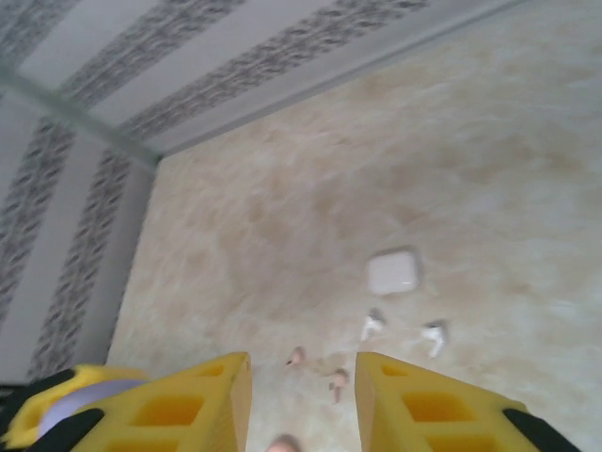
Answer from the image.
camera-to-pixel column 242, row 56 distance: 613 millimetres
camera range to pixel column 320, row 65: 612 millimetres
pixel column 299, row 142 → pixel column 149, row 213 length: 416 millimetres
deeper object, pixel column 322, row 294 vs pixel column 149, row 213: Pixel column 149, row 213
